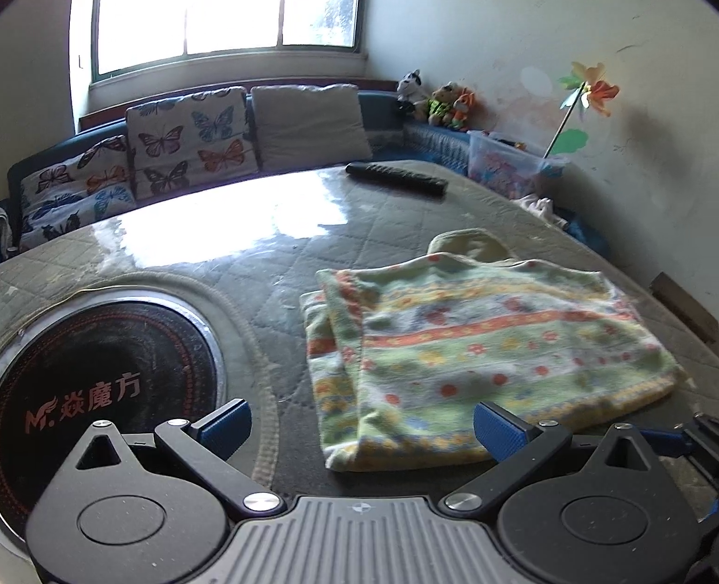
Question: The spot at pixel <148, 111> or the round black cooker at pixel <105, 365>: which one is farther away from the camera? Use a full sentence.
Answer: Ranking the spot at pixel <148, 111> and the round black cooker at pixel <105, 365> by depth, the farther comes out as the spot at pixel <148, 111>.

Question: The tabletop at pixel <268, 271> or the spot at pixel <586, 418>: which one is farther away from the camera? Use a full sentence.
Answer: Ranking the tabletop at pixel <268, 271> and the spot at pixel <586, 418> by depth, the farther comes out as the tabletop at pixel <268, 271>.

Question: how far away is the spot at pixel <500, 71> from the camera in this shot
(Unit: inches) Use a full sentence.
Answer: Looking through the camera, the spot at pixel <500, 71> is about 57.7 in away.

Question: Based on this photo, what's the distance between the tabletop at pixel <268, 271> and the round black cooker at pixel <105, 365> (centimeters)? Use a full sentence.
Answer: A straight line from the tabletop at pixel <268, 271> to the round black cooker at pixel <105, 365> would be 16.6 cm long.

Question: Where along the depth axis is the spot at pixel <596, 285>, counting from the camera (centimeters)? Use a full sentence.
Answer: Measured from the camera, the spot at pixel <596, 285> is 29.8 cm away.

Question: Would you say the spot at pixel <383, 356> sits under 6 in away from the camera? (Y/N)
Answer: N

